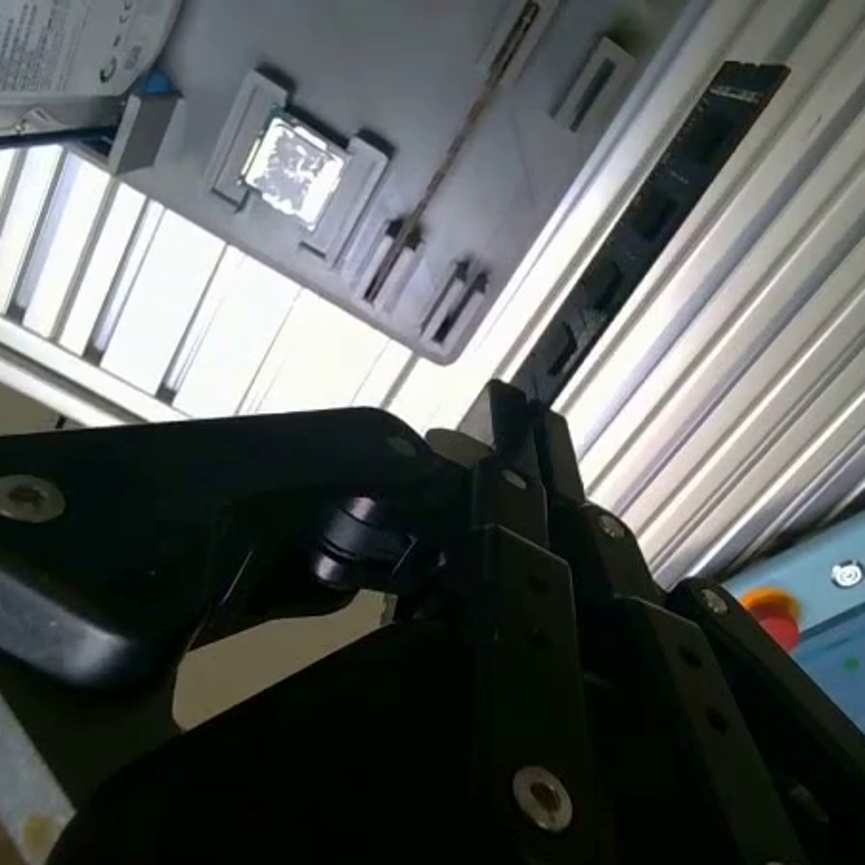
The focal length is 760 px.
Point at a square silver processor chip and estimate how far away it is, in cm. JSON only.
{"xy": [293, 167], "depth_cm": 31.8}
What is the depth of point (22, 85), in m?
0.228
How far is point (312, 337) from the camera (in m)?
0.374
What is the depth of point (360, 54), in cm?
30.7
